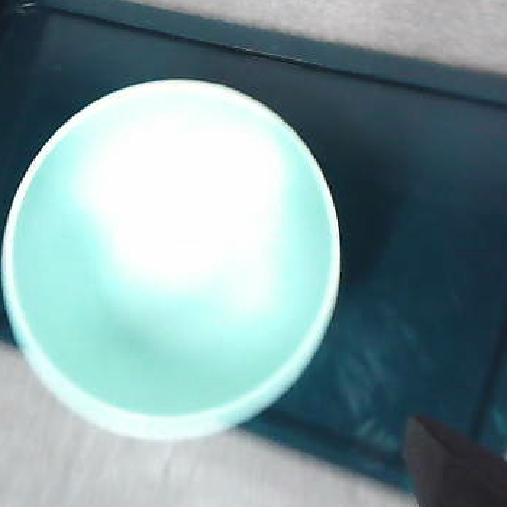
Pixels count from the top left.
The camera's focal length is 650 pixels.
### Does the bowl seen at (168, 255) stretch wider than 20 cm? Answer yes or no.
No.

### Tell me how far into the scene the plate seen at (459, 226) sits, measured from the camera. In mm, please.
254 mm.

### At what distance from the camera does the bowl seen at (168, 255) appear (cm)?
27.6 cm.

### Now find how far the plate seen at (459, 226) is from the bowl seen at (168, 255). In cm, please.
11.5 cm.

